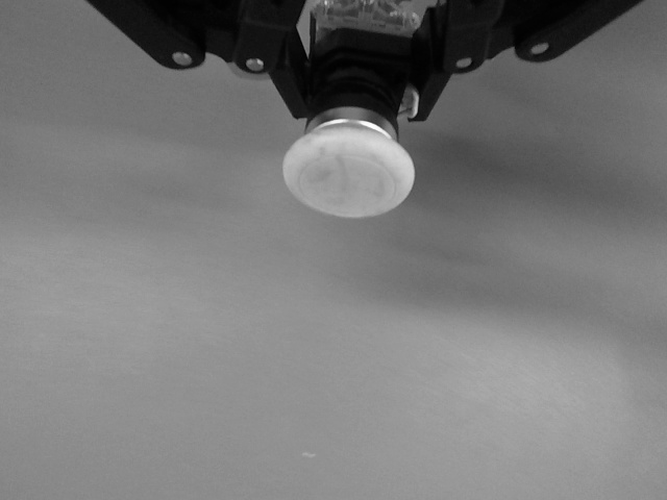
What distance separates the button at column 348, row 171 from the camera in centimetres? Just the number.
12.1
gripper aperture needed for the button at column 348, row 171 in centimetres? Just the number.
4.0
